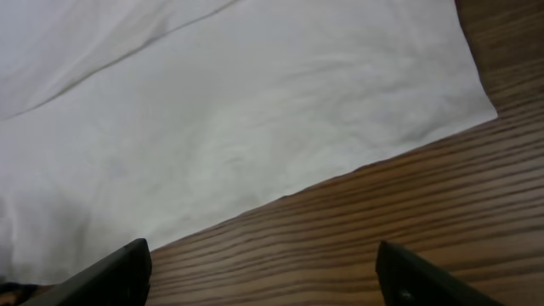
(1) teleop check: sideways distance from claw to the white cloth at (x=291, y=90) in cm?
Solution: right 1.5 cm
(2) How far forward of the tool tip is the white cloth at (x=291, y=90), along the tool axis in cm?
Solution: about 12.7 cm
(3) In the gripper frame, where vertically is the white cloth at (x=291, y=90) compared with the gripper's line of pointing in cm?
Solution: up 2.9 cm
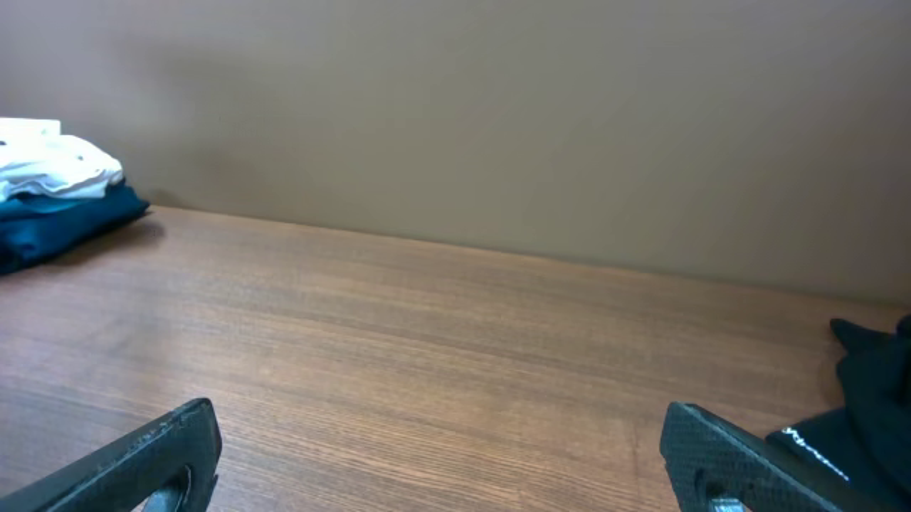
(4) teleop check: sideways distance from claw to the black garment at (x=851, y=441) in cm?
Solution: right 29.7 cm
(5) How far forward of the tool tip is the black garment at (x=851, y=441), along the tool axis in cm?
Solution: about 18.2 cm
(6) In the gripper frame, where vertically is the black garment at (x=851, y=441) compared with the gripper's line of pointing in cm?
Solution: down 19.6 cm
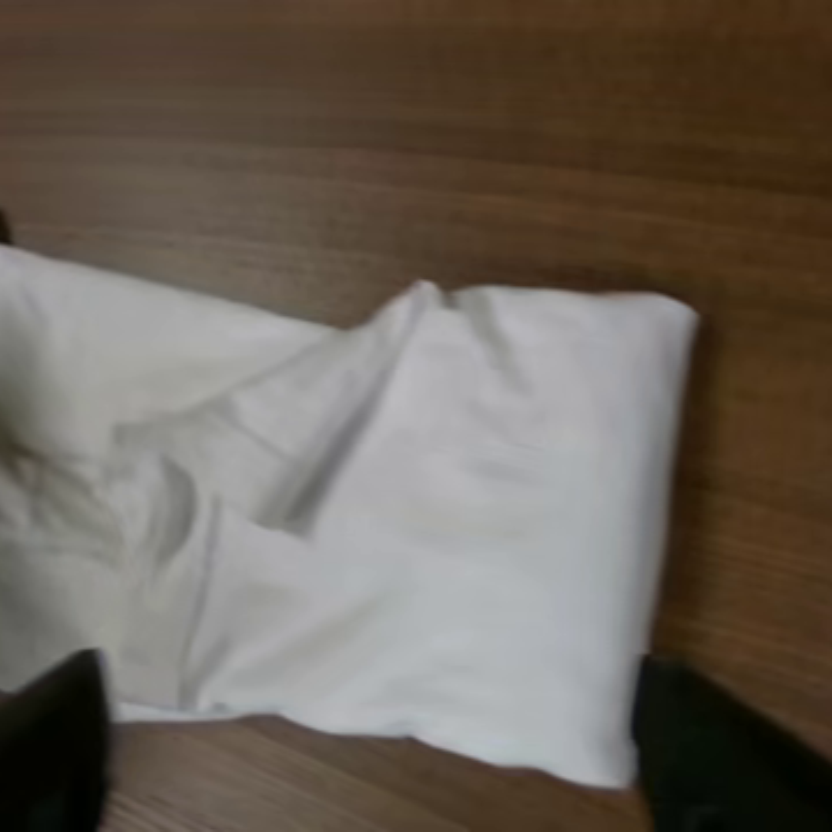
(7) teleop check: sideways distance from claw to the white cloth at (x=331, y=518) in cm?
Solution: left 2.3 cm
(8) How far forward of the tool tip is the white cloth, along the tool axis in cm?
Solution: about 17.3 cm
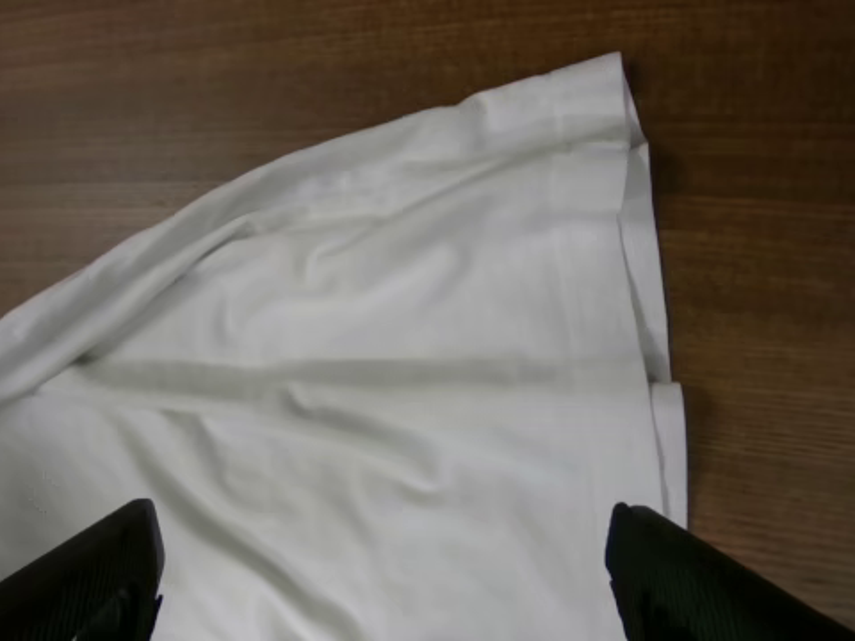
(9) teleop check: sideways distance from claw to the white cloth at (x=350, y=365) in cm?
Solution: left 2.1 cm
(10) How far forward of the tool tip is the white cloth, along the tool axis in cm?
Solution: about 14.6 cm
